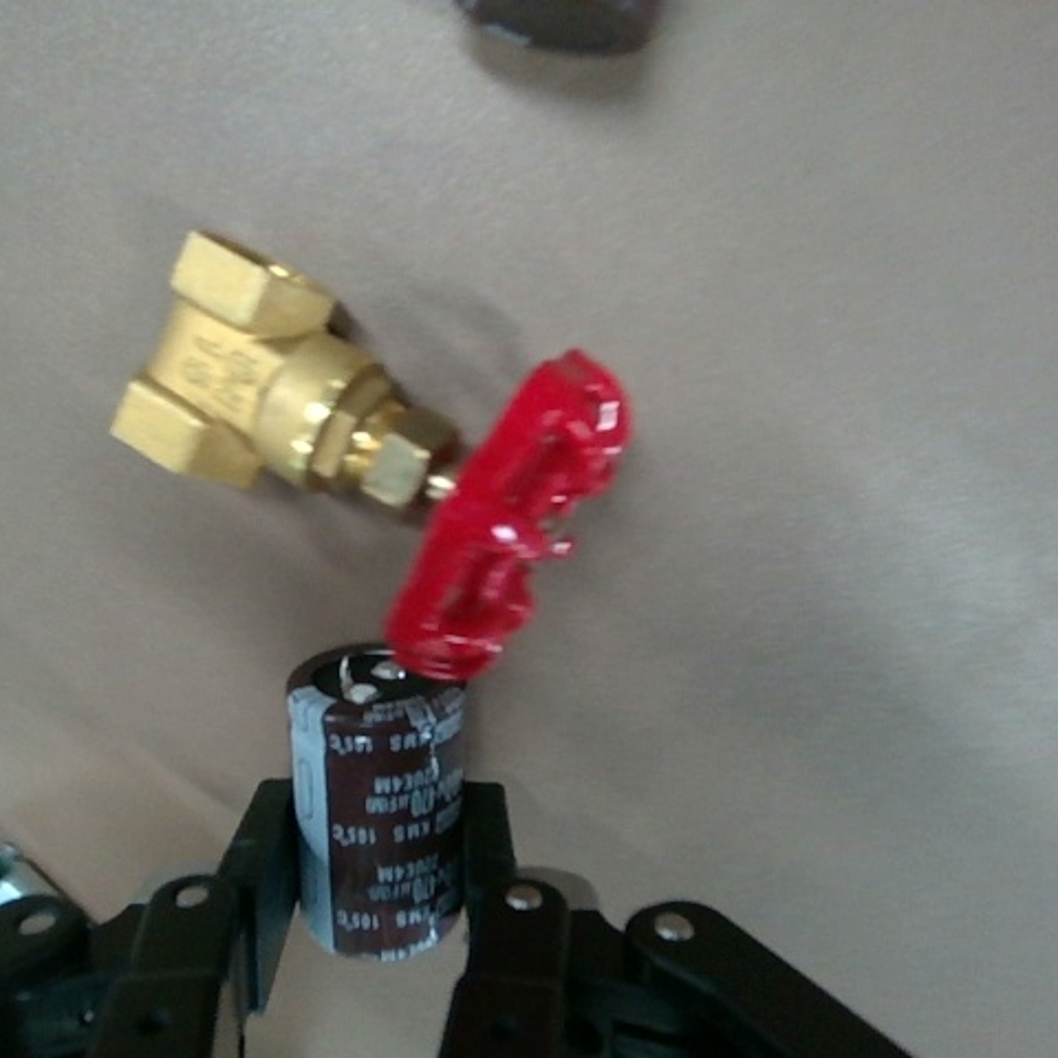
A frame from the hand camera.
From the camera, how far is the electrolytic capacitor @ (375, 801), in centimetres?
13.7 centimetres from the camera.
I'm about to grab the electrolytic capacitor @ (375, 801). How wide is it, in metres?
Somewhere near 0.028 metres.
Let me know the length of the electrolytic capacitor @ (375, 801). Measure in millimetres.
53 millimetres.
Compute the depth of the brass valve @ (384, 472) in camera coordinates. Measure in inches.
Estimated at 4.9 inches.
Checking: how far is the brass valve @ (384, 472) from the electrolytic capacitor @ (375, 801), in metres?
Just about 0.053 metres.
